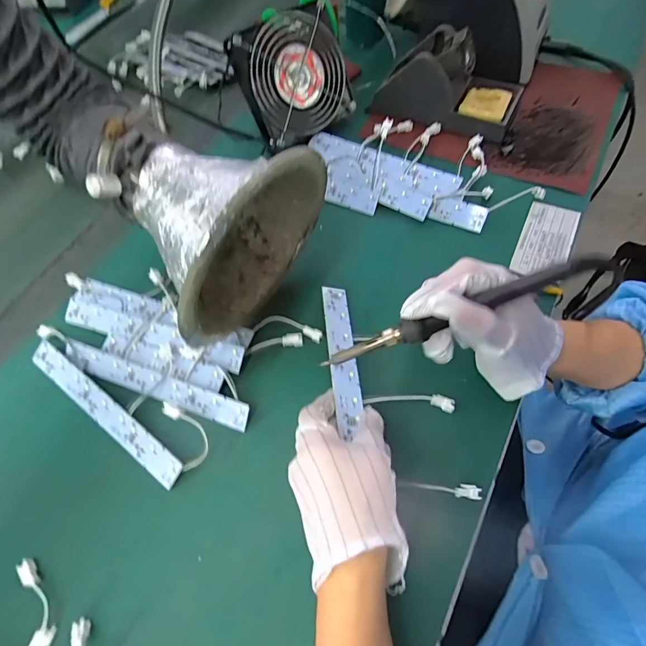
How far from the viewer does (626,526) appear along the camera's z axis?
25.2 centimetres

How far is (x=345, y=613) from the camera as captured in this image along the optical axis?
21.1 centimetres

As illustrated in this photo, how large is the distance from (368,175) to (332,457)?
1.078 feet

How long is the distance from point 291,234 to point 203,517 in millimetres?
260

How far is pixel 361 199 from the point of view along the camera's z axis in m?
0.448

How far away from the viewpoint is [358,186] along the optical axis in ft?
1.463

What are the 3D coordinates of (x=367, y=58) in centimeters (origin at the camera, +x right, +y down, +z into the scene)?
(7.0, -40.2, 61.3)

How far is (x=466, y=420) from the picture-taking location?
32.3 centimetres

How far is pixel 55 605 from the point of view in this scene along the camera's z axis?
29.5cm

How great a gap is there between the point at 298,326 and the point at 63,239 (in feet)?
1.050

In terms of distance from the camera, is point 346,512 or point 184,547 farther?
point 184,547

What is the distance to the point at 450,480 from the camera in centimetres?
29.3

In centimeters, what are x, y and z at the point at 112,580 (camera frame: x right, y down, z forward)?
(-16.0, 19.8, 30.2)

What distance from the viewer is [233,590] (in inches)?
11.32

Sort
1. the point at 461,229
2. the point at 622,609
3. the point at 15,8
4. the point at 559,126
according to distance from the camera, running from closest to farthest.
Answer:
1. the point at 622,609
2. the point at 15,8
3. the point at 461,229
4. the point at 559,126

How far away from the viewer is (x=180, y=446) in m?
0.335

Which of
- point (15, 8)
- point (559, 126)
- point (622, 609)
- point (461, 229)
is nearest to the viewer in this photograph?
point (622, 609)

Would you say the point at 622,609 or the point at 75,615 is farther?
the point at 75,615

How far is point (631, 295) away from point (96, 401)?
0.484 meters

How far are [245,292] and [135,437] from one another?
0.160 meters

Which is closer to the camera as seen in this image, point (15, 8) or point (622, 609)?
point (622, 609)

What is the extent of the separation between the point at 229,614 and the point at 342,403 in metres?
0.172

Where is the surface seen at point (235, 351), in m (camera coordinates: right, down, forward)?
(-0.079, 0.028, 0.367)
